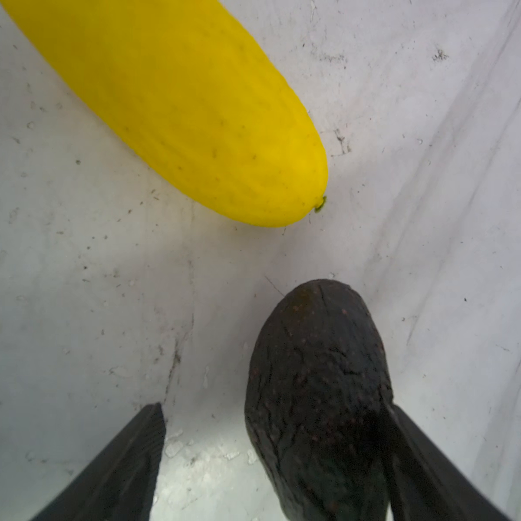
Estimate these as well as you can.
the move, not forward, that aims the claw at the fruit at (165, 66)?
=> Jog 2.8 cm left and 9.5 cm up.
what depth is the fruit at (165, 66) at
=> Roughly 7.8 cm.
